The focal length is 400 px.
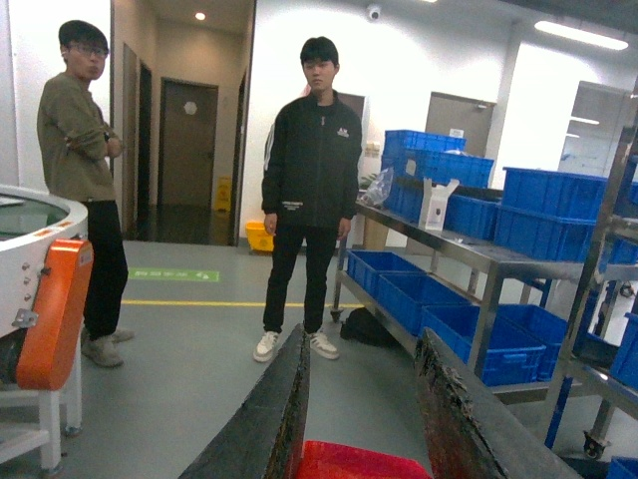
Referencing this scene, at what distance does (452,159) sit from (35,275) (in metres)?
1.85

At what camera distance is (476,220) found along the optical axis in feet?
6.02

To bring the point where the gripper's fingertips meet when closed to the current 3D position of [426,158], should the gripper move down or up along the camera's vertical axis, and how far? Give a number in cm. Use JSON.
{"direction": "up", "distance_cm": 49.8}

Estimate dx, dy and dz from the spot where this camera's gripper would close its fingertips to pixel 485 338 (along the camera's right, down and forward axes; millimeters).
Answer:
(555, 288, 1288)

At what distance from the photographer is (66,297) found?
3.799 ft

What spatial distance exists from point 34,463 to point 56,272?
2.471 feet

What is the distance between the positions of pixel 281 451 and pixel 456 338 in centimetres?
163.4

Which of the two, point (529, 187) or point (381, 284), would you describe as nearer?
point (529, 187)

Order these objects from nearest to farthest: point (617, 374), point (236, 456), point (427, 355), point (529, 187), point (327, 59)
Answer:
point (236, 456) < point (427, 355) < point (617, 374) < point (529, 187) < point (327, 59)

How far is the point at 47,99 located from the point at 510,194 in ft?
6.73

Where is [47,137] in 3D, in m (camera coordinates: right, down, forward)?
(-1.234, -0.503, 1.769)

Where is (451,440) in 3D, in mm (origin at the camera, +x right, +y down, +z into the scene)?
(24, 36, 75)

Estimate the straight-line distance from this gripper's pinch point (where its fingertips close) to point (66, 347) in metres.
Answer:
1.37

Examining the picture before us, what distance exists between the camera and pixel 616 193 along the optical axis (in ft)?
3.48

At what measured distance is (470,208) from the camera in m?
1.87

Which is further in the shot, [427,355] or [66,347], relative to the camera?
[66,347]

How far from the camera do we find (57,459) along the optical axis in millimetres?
1371

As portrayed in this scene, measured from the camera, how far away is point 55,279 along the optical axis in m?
1.16

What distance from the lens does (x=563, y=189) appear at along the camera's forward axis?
1441 mm

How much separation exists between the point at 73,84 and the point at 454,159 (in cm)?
186.7

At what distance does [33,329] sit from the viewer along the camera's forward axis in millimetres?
1123

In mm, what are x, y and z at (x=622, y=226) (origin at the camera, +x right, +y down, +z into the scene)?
(781, -63, 1036)

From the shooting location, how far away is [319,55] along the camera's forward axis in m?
1.94

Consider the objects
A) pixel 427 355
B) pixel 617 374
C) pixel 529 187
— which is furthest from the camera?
pixel 529 187

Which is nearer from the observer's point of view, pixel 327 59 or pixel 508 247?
pixel 508 247

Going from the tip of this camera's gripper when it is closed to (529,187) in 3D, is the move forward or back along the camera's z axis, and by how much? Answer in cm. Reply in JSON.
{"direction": "forward", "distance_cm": 149.2}

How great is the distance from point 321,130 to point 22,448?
1.75 m
